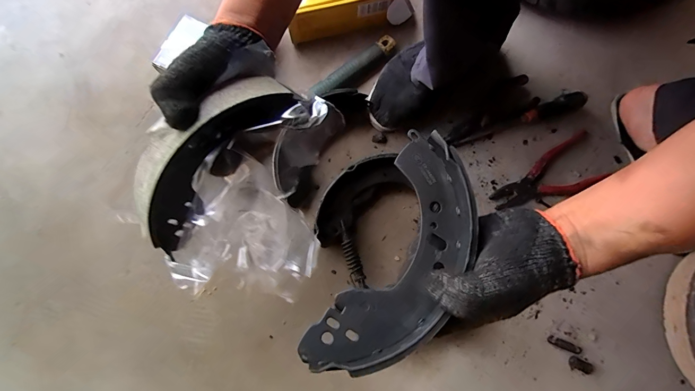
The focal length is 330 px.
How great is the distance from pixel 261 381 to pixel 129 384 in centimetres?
18.9

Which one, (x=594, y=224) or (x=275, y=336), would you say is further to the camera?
(x=275, y=336)

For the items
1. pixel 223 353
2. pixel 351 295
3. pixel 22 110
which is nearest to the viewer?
pixel 351 295

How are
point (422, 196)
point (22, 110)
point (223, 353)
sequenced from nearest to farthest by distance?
point (422, 196)
point (223, 353)
point (22, 110)

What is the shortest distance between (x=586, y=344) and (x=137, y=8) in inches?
35.52

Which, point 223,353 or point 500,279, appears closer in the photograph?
point 500,279

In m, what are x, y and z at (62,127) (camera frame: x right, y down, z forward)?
(-0.464, -0.111, 0.536)

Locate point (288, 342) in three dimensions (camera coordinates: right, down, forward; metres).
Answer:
(-0.086, 0.214, 0.481)

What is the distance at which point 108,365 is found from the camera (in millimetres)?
478

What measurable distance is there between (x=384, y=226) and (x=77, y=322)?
0.48 meters

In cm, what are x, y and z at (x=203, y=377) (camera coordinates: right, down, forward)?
(-20.6, 26.1, 47.2)

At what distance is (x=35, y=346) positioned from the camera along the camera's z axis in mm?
484

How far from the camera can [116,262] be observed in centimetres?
49.9

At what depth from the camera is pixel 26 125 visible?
52.5cm

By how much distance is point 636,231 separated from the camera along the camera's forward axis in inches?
9.17

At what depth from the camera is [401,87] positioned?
1.672 ft

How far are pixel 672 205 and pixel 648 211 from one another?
1.3cm

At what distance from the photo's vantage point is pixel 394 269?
506 mm

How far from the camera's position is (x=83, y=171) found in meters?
0.52

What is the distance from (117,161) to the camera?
528 millimetres

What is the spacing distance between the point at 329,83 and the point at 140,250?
1.278 ft

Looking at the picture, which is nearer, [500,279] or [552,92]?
[500,279]

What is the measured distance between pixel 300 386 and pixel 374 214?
0.27 meters
